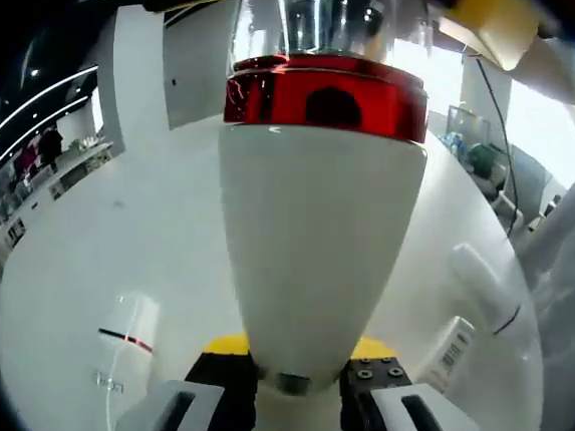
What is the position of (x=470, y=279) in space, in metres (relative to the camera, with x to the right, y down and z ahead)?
(0.167, 0.053, 0.134)

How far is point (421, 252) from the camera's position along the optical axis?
0.172 m

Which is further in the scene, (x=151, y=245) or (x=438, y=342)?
(x=151, y=245)

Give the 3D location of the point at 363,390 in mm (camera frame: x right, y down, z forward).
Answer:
(26, 61, 52)

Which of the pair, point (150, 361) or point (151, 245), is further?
point (151, 245)

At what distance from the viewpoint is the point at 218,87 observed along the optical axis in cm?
213.5

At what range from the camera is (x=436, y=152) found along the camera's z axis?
472mm

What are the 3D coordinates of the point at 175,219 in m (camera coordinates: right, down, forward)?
(-0.135, 0.001, 0.230)

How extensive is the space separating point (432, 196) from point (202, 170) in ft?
1.220

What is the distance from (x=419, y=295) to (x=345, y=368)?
10.4 cm

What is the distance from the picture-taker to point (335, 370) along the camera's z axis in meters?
0.068

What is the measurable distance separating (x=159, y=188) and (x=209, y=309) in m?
0.259

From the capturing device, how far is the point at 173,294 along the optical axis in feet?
0.474

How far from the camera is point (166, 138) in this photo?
0.675 metres

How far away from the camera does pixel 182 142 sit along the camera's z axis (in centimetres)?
56.0

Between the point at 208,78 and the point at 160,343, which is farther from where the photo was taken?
the point at 208,78

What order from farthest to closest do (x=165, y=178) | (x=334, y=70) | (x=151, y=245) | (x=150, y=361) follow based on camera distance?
(x=165, y=178), (x=151, y=245), (x=150, y=361), (x=334, y=70)

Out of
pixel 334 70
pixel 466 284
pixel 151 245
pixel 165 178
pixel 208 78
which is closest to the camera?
pixel 334 70

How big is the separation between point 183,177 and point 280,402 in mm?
347

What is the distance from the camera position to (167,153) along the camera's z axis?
48.1 centimetres

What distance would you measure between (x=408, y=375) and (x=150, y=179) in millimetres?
460

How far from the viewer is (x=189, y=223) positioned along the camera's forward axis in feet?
0.727

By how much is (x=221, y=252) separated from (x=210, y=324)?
7.2 centimetres
